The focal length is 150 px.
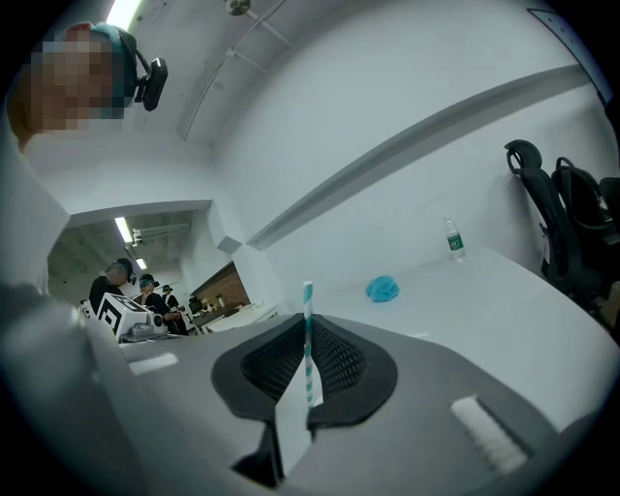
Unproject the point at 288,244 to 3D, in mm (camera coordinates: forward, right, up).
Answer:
(1403, -218, 9)

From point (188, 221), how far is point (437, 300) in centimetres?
400.3

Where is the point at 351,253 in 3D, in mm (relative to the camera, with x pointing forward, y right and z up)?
(1092, 308, -60)

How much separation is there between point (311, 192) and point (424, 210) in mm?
779

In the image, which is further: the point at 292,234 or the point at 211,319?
the point at 211,319

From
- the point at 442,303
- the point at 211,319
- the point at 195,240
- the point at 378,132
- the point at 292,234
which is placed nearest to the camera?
the point at 442,303

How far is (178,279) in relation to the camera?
428.3 centimetres

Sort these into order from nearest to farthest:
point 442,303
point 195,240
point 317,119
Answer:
point 442,303, point 317,119, point 195,240

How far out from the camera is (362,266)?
1.064 metres

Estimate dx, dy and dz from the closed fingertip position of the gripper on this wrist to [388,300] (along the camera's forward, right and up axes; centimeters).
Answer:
(46.9, 34.9, -19.0)

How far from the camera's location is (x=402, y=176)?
803 millimetres

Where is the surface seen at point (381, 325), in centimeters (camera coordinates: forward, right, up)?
(44.6, 24.6, -27.8)

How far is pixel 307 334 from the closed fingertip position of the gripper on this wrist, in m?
0.016

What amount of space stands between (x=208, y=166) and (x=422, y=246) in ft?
7.914

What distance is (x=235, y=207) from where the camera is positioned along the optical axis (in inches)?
60.88

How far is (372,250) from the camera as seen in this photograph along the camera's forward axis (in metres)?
1.004

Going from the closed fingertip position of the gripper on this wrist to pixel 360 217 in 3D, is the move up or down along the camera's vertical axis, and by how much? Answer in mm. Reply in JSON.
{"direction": "up", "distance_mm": 253}

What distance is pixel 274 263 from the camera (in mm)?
1557

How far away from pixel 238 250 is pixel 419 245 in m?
1.735

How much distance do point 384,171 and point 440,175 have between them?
364 millimetres

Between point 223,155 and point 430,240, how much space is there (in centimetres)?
229.2

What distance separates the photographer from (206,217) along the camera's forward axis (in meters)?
1.637

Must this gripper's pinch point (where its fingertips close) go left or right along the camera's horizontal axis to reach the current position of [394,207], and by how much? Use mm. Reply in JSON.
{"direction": "right", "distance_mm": 559}

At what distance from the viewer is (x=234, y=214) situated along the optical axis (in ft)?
5.162

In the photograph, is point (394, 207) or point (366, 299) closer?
point (366, 299)

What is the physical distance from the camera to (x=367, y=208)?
3.165 ft

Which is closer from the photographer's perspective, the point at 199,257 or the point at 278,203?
the point at 278,203
